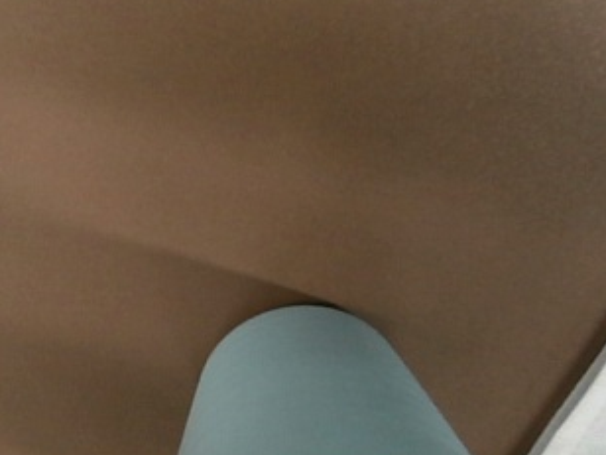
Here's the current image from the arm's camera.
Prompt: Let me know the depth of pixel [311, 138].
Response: 19.5 centimeters.

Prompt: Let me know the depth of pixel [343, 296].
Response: 21.1 centimeters.

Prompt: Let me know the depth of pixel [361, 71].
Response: 19.1 centimeters.

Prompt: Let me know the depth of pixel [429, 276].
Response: 21.2 centimeters.

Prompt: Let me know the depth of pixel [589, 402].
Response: 23.0 centimeters.

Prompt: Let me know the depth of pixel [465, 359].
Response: 22.2 centimeters.

